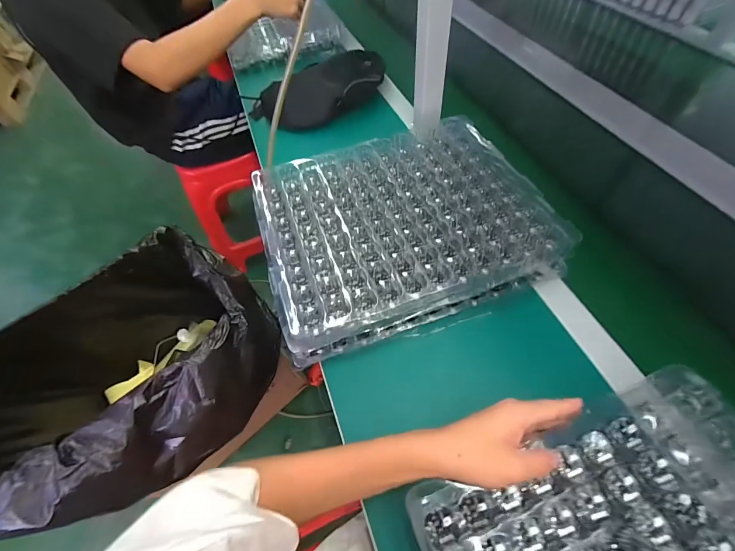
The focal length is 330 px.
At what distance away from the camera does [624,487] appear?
28.2cm

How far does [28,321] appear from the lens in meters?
0.707

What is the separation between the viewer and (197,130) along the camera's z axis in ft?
2.993

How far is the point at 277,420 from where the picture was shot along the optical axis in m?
1.018

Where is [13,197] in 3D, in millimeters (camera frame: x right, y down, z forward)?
(-1739, -385, 1611)

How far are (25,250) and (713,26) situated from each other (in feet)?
8.305

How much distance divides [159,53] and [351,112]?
38.3 cm

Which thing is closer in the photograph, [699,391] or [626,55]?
[699,391]

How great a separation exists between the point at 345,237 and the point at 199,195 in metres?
0.804

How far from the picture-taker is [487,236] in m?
0.427

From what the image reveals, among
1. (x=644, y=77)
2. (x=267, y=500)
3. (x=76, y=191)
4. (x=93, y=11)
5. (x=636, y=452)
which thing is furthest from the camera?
(x=76, y=191)

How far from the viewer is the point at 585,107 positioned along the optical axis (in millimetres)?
811

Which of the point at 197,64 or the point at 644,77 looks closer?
the point at 197,64

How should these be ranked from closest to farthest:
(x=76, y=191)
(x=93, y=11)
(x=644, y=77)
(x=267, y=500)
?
(x=267, y=500), (x=93, y=11), (x=644, y=77), (x=76, y=191)

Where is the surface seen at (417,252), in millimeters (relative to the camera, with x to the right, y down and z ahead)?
(65, -30, 424)

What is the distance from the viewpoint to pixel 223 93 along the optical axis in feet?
2.981

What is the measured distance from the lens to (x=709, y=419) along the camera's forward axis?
0.301 meters

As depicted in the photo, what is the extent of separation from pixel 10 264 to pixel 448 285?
2076 millimetres

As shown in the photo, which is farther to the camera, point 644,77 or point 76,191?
point 76,191

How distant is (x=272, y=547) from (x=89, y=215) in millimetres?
1967

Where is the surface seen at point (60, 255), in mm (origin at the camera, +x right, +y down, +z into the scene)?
(-1447, -97, 1547)

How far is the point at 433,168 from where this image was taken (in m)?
0.497

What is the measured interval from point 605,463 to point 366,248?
32.7 centimetres
